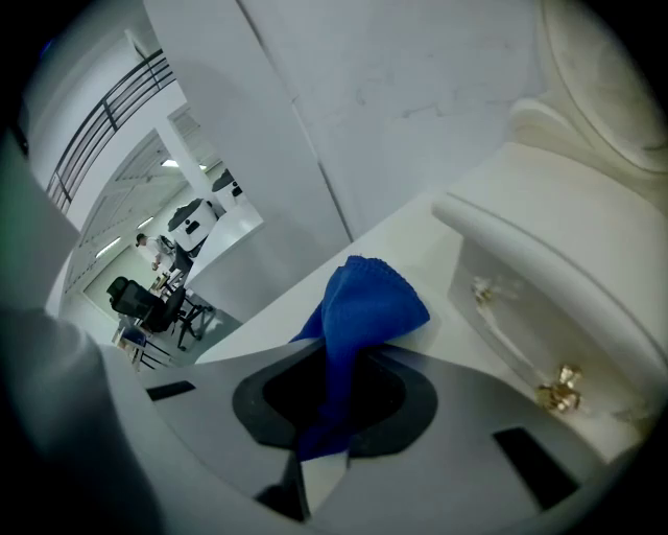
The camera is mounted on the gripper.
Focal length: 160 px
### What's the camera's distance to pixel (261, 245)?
The camera is 498 millimetres from pixel (261, 245).

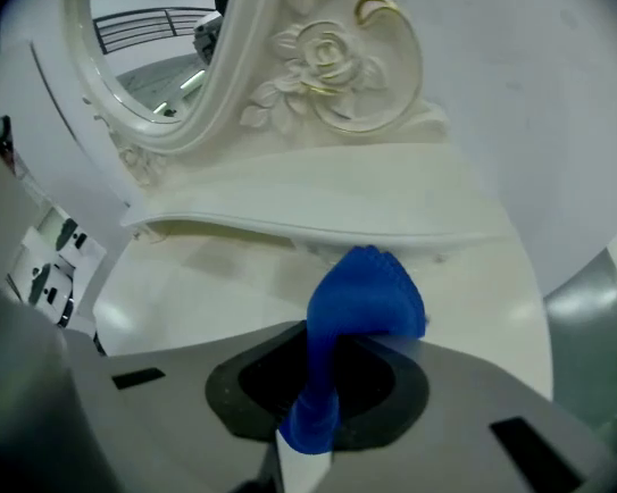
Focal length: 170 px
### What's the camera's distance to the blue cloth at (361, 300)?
The camera is 96 millimetres from the blue cloth at (361, 300).

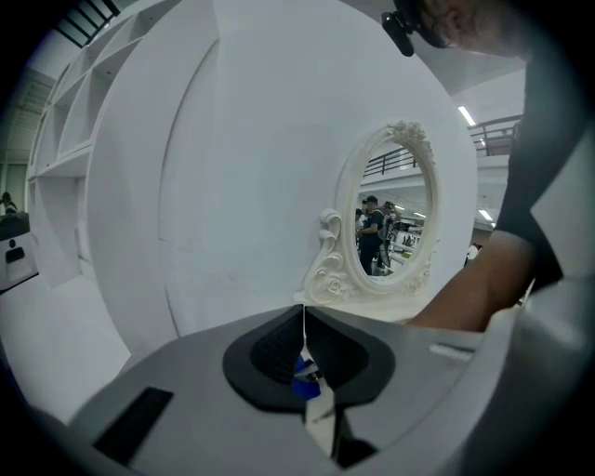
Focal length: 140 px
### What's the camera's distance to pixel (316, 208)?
The camera is 433 millimetres from pixel (316, 208).

